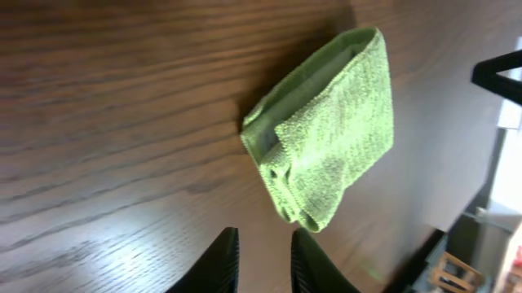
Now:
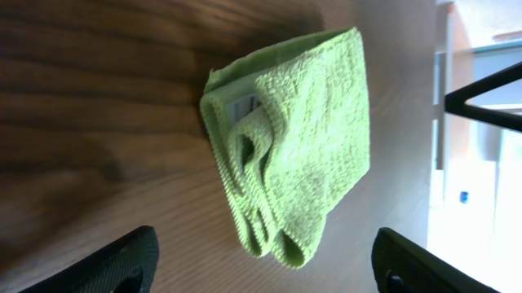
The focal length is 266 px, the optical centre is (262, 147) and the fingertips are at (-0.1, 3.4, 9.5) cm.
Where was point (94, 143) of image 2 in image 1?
[181, 176]
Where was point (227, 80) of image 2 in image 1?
[257, 116]
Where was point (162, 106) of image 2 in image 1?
[216, 142]
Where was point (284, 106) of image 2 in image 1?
[297, 144]
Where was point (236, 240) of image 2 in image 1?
[275, 212]
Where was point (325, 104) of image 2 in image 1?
[339, 119]
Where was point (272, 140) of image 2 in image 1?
[289, 164]
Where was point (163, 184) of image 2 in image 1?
[223, 188]
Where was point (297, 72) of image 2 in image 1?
[306, 119]
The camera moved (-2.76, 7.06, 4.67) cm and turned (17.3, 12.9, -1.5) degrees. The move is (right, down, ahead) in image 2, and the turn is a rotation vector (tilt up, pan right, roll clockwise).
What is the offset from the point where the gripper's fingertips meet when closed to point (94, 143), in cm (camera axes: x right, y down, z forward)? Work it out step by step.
In image 1: (181, 176)
Lens distortion: small
Without the rotation = (181, 176) rotated by (-17.3, -12.9, 1.5) degrees = (96, 268)
Shift in y = 268 - 143 = 125 px
Pixels from centre = 268 - 147 = 121 px
Depth = (focal length · move down - pixels from centre · move ahead) / shift = (266 · 7.06 - 121 · 4.67) / 125 = (1877.96 - 565.07) / 125 = 1312.89 / 125 = 10.5 cm
Right of the camera = (x - centre x) · depth / focal length = (94 - 262) · 10.5 / 266 = -6.6 cm
Down from the camera = (y - centre y) · depth / focal length = (143 - 147) · 10.5 / 266 = -0.2 cm
Offset = (right, down, depth) - fingertips = (-6.6, -0.2, 10.5) - (-0.1, 3.4, 9.5) = (-6.5, -3.6, 1.0) cm
Between the fingers? no
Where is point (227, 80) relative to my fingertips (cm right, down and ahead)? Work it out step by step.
In image 1: (257, 116)
Lens distortion: small
Without the rotation = (257, 116) rotated by (-17.3, -12.9, 1.5) degrees = (195, 197)
Shift in y = 197 - 80 = 117 px
Pixels from centre = 197 - 147 = 50 px
Depth = (focal length · move down - pixels from centre · move ahead) / shift = (266 · 7.06 - 50 · 4.67) / 117 = (1877.96 - 233.5) / 117 = 1644.46 / 117 = 14.1 cm
Right of the camera = (x - centre x) · depth / focal length = (227 - 262) · 14.1 / 266 = -1.9 cm
Down from the camera = (y - centre y) · depth / focal length = (80 - 147) · 14.1 / 266 = -3.6 cm
Offset = (right, down, depth) - fingertips = (-1.9, -3.6, 14.1) - (-0.1, 3.4, 9.5) = (-1.8, -7.0, 4.6) cm
Between the fingers? no
